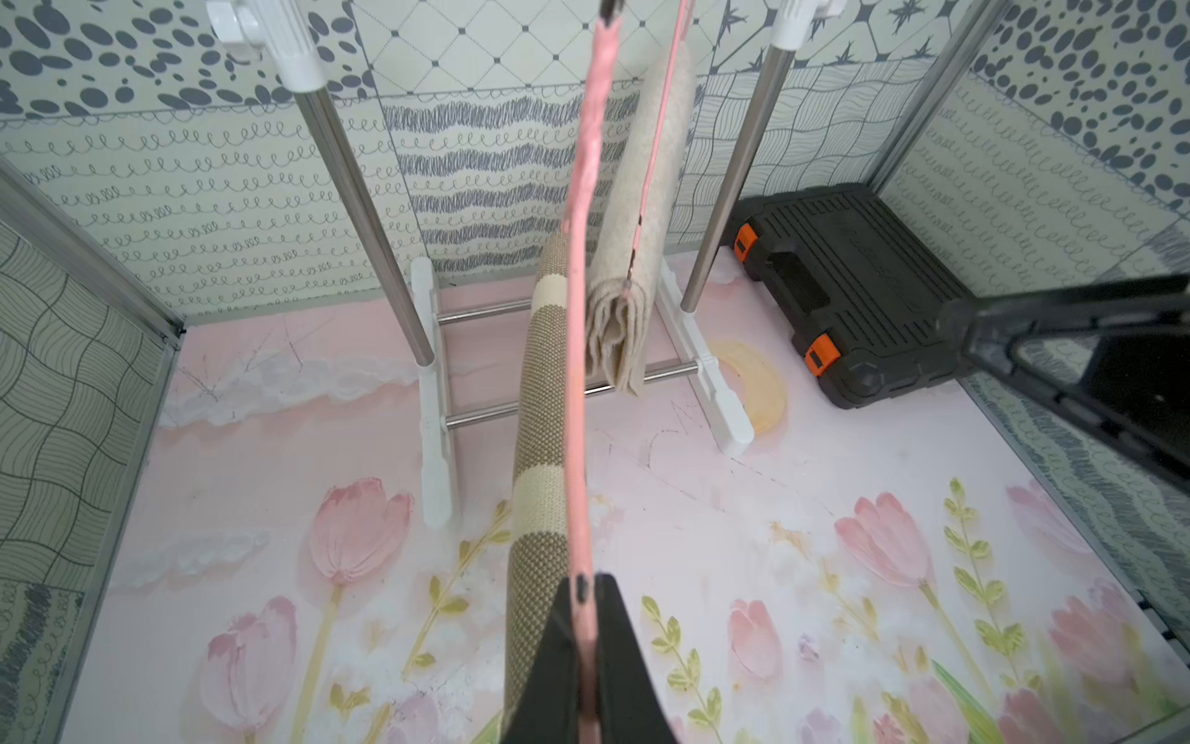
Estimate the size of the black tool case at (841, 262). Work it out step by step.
Physical span: about 36.4 cm
Edge pixels: (793, 193), (927, 386)
Span in pixels = sqrt((927 - 793)^2 + (386 - 193)^2) = 235 px
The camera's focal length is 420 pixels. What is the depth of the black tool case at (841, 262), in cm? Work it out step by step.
Distance = focal length * physical span / span in pixels = 420 * 36.4 / 235 = 65.1 cm
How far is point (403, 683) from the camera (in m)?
0.40
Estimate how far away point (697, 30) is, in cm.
50.7
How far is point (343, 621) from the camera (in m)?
0.43
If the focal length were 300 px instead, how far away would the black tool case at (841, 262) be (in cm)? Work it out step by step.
Distance = focal length * physical span / span in pixels = 300 * 36.4 / 235 = 46.5 cm
